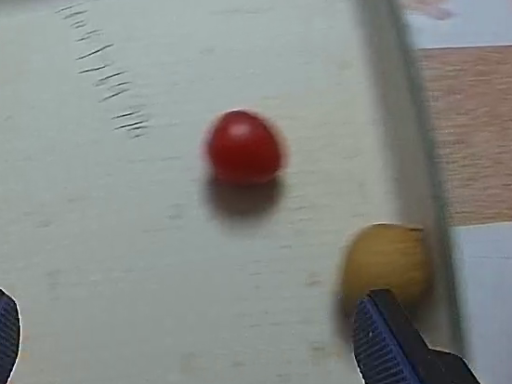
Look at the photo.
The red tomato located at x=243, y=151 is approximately 2.2 cm in width.
